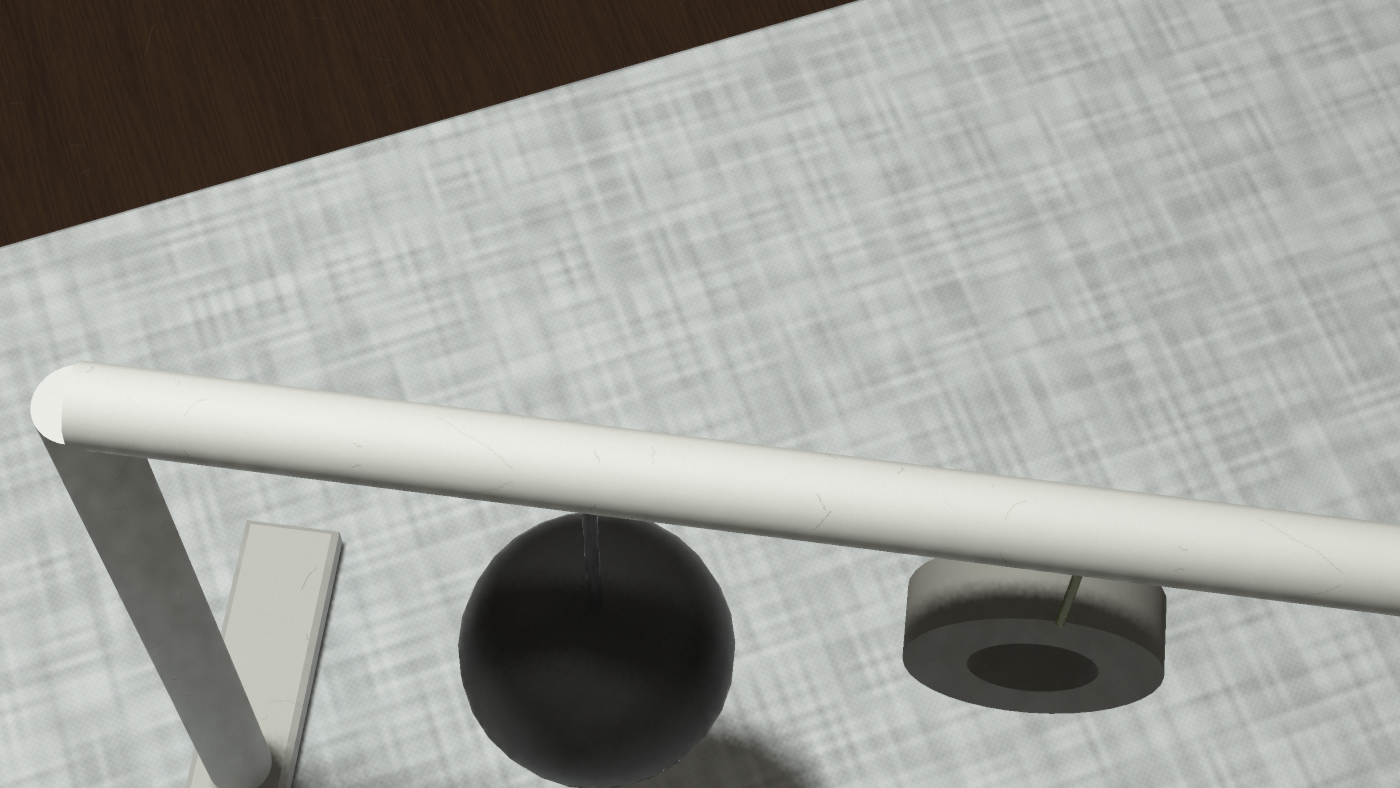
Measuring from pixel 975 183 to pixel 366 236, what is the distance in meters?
0.210

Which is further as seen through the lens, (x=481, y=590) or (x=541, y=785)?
(x=541, y=785)

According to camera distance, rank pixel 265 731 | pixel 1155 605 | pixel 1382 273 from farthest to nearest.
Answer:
pixel 1382 273 → pixel 265 731 → pixel 1155 605

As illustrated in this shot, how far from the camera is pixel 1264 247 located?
0.890 m

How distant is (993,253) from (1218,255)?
0.252 feet

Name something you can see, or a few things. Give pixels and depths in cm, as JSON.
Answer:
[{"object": "ball", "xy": [601, 664], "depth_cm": 63.4}]

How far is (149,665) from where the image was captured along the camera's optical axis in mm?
818

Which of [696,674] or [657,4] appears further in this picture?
[657,4]

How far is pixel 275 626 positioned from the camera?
812mm

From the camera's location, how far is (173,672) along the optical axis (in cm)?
69.4

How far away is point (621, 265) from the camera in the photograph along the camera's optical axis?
0.884 meters

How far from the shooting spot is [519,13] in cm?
189.2

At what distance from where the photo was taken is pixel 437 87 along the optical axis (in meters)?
1.863

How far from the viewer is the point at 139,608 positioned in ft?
2.143

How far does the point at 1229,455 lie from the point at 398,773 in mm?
288

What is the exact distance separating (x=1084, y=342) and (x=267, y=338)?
0.273 m

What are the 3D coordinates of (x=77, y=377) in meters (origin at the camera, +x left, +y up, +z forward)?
(0.134, 0.004, 0.563)

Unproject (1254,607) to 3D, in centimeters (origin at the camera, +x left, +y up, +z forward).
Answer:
(-17.7, -6.8, 83.1)
